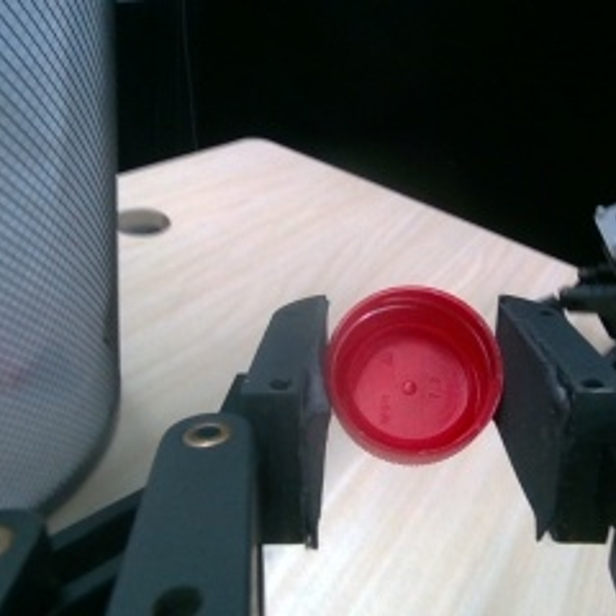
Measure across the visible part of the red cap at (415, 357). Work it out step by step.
Real span ≈ 3.0 cm
Edge pixels: (415, 286), (415, 463)
Span in the image = 463 - 286 = 177 px
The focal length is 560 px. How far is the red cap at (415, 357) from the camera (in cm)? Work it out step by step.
Depth = focal length × real span / span in the image = 560 × 3.0 / 177 = 9.5 cm
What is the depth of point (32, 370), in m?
0.212
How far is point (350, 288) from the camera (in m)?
0.452
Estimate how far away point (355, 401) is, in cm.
9.7
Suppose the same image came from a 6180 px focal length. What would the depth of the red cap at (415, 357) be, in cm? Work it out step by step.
Depth = focal length × real span / span in the image = 6180 × 3.0 / 177 = 104.7 cm
